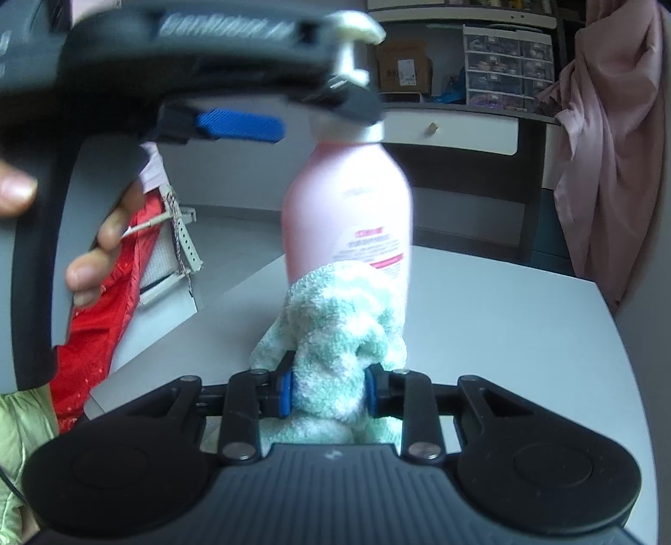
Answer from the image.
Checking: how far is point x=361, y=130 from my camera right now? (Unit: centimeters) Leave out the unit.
14.0
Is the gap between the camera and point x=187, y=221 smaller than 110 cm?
yes
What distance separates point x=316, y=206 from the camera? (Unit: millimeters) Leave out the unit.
147
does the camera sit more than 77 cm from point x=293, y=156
yes
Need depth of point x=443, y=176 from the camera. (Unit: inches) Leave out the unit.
57.8
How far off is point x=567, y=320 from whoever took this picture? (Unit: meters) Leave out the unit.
0.248
